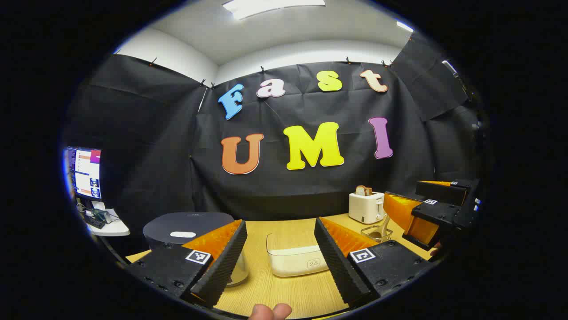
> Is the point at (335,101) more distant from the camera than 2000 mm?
no
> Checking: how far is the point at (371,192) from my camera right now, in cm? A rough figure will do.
Approximately 54 cm.
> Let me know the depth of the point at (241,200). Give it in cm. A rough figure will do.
It's roughly 80 cm from the lens.
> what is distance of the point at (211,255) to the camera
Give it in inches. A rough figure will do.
Close to 3 in.
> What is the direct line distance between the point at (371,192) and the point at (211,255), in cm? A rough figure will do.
Estimated: 66 cm.
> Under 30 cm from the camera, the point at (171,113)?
no
